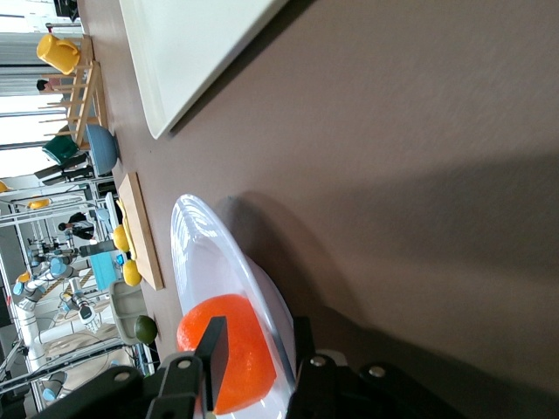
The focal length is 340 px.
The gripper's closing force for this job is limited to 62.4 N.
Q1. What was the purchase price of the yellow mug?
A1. The photo cannot show its price.

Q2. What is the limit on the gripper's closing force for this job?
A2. The closing force is limited to 62.4 N.

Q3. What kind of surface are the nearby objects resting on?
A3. A plain brownish tabletop.

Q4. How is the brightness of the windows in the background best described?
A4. Very bright, nearly washed out.

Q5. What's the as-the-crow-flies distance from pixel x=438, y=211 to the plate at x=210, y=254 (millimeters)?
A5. Somewhere around 193 millimetres.

